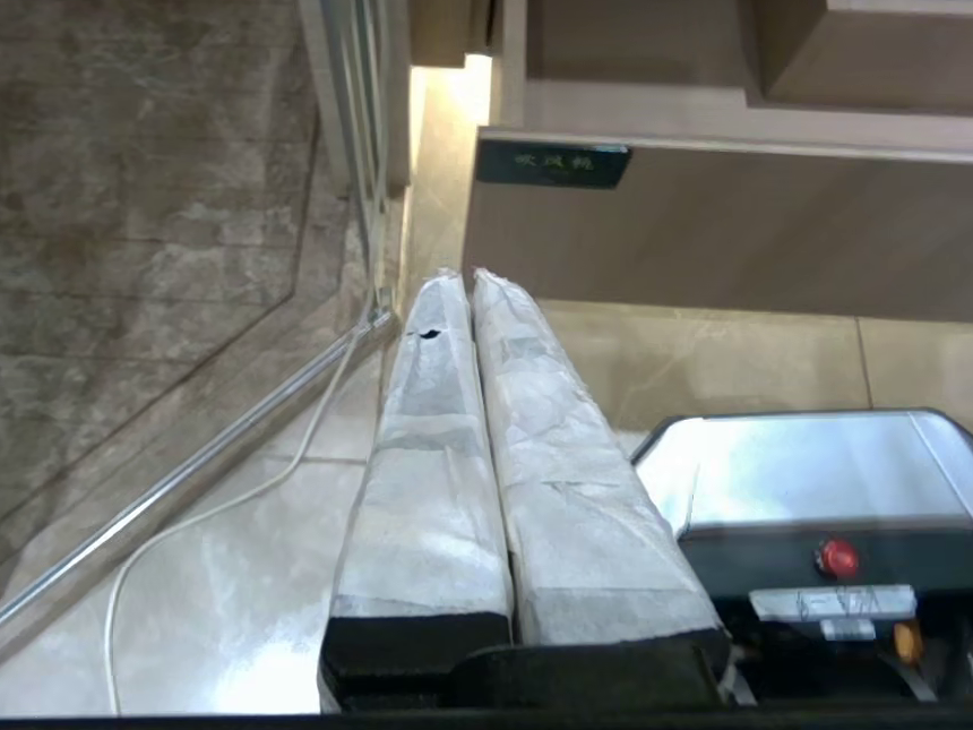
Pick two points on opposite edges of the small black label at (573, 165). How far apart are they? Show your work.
Physical span ≈ 8.8 cm
Edges: (476, 160), (626, 168)
Span in pixels = √((626 - 476)² + (168 - 160)²) = 150 px
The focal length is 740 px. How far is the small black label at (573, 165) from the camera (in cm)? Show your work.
Distance from the camera = focal length × physical span / span in pixels = 740 × 8.8 / 150 = 43.4 cm
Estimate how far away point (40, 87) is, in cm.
87.8
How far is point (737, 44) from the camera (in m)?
0.646
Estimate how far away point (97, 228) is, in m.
0.808
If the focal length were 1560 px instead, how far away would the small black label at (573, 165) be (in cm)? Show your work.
Distance from the camera = focal length × physical span / span in pixels = 1560 × 8.8 / 150 = 91.5 cm
